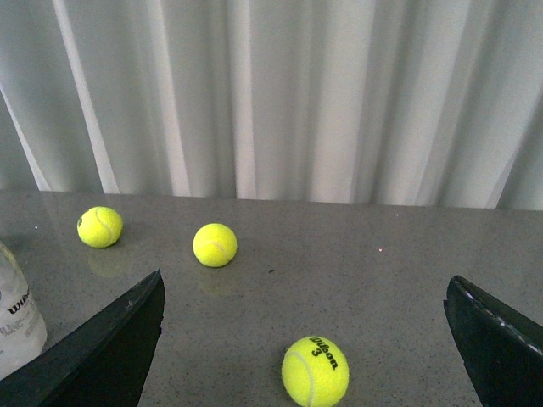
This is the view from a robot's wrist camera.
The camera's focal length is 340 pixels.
What side-to-side motion aligns the claw with the ball at (316, 368)? -> 3.3 cm right
In image space from the wrist cam, does the gripper go up or down toward the ball at (316, 368)? -> down
Still short of the ball at (316, 368) after the jaws advance 20 cm straight ahead? Yes or no? -> no
